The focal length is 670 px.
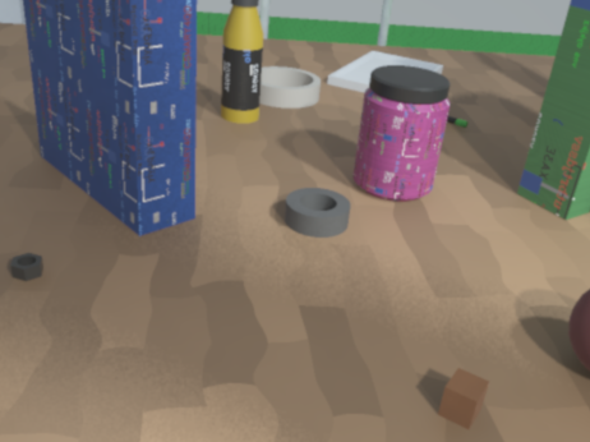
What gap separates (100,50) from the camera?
49.6cm

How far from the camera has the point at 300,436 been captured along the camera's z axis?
362mm

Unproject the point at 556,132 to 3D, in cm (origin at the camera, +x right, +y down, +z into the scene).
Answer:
(23.9, -8.1, 61.0)

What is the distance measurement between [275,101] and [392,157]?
10.53 inches

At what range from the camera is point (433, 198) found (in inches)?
25.11

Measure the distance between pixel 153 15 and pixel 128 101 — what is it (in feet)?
0.208

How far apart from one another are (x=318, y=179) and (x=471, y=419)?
0.329m

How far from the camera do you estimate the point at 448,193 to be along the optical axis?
65.1 centimetres

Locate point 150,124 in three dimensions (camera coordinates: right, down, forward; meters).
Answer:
(-0.107, -0.071, 0.495)

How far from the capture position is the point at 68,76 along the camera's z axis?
1.801 ft

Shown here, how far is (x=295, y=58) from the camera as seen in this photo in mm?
1032

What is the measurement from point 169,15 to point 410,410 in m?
0.308

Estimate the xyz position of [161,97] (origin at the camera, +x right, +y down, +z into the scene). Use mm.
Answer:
(-98, -90, 492)

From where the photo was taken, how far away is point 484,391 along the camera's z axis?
1.239ft

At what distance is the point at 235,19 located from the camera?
2.364 ft

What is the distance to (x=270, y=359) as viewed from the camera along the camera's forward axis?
415 millimetres
